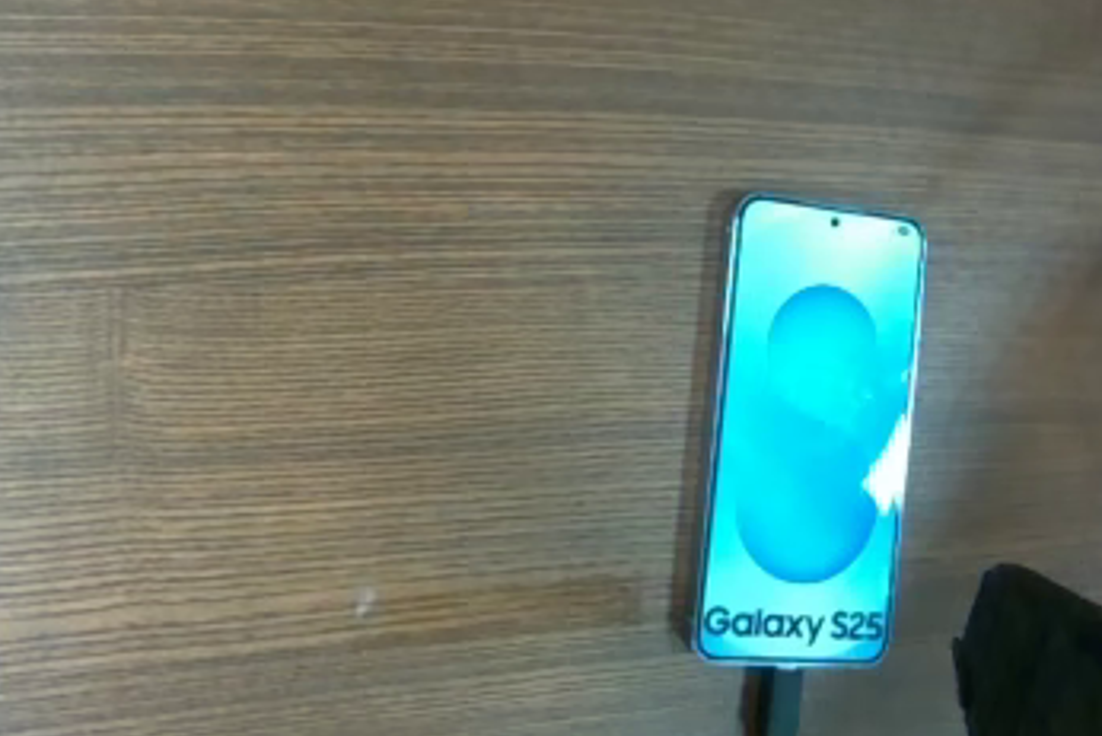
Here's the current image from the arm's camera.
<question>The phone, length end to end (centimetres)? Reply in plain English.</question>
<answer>Tip to tip, the phone measures about 14.5cm.</answer>
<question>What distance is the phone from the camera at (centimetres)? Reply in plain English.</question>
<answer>The camera sees the phone at a depth of 33.0cm.</answer>
